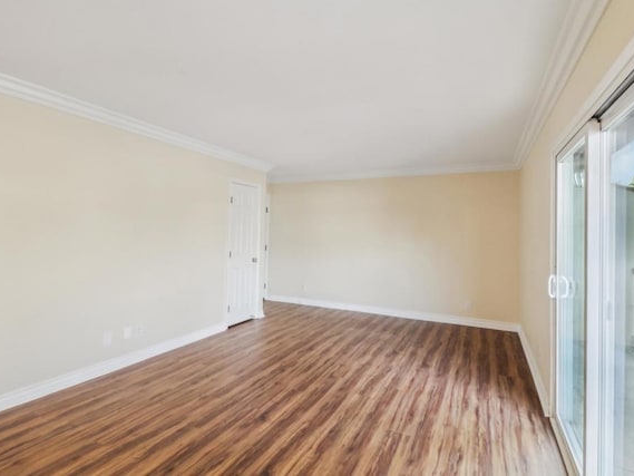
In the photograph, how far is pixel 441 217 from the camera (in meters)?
5.00

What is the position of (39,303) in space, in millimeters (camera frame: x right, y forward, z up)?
(-2269, 2668, -539)

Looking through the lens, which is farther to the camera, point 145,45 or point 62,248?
point 62,248

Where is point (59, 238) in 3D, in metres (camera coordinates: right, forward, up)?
(-2.19, 2.77, 0.00)

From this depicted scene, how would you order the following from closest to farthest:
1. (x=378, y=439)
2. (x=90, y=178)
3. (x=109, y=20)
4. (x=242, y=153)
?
(x=109, y=20), (x=378, y=439), (x=90, y=178), (x=242, y=153)

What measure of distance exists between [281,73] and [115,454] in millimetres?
2689

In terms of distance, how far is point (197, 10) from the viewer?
5.39 feet

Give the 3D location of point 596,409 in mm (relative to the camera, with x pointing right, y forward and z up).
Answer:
(1389, 1537, -851)

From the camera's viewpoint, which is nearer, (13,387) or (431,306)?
(13,387)

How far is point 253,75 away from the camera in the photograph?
227cm

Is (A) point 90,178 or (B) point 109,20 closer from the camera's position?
(B) point 109,20

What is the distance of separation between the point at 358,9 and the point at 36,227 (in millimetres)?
2889

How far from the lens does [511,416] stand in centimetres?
239

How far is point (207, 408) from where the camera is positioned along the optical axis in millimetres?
2515

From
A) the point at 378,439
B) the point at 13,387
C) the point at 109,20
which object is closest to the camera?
the point at 109,20

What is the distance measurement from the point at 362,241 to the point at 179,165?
3.18 metres

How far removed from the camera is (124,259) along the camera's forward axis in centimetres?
327

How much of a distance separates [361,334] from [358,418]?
2018 mm

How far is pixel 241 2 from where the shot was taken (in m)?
1.58

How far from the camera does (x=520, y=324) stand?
4.29 m

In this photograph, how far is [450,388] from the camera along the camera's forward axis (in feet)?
9.32

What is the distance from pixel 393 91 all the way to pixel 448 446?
8.36 feet

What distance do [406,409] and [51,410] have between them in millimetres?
2722
